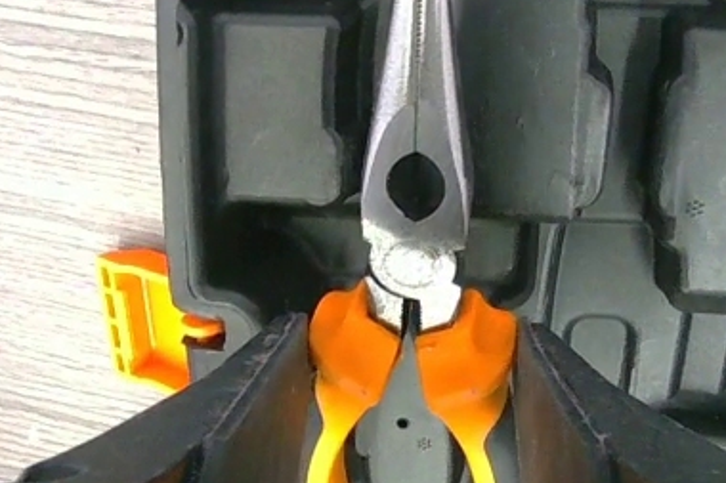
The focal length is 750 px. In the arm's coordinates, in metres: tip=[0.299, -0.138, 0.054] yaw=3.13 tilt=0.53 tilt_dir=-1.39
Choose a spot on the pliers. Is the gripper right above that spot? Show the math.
Pliers: pixel (409, 293)
Going straight down, the gripper lands at: (405, 335)
Offset right in the picture ≈ 0.001 m
Offset up in the picture ≈ 0.012 m
Picture right, in the arm's axes = (cos(yaw), sin(yaw)) = (cos(3.13), sin(3.13)) = (-1.000, 0.012)
Picture up, in the arm's axes = (-sin(yaw), cos(yaw)) = (-0.012, -1.000)
Move = offset right · picture right + offset up · picture up = 0.001 · (-1.000, 0.012) + 0.012 · (-0.012, -1.000) = (-0.001, -0.012) m
Goal = tip + move = (0.299, -0.138) + (-0.001, -0.012) = (0.298, -0.150) m
Length of the move = √((-0.001)² + (-0.012)²) = 0.012 m
Lined up (within 0.02 m)? 0.012 < 0.02, so yes
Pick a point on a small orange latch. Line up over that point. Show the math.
Small orange latch: pixel (151, 331)
Going straight down, the gripper lands at: (405, 335)
Offset right in the picture ≈ -0.074 m
Offset up in the picture ≈ -0.024 m
Picture right, in the arm's axes = (cos(yaw), sin(yaw)) = (cos(3.13), sin(3.13)) = (-1.000, 0.012)
Picture up, in the arm's axes = (-sin(yaw), cos(yaw)) = (-0.012, -1.000)
Move = offset right · picture right + offset up · picture up = -0.074 · (-1.000, 0.012) + (-0.024) · (-0.012, -1.000) = (0.074, 0.023) m
Goal = tip + move = (0.299, -0.138) + (0.074, 0.023) = (0.373, -0.115) m
Length of the move = √(0.074² + 0.023²) = 0.077 m
Lined up to begin with (within 0.02 m)? 0.077 ≥ 0.02, so no
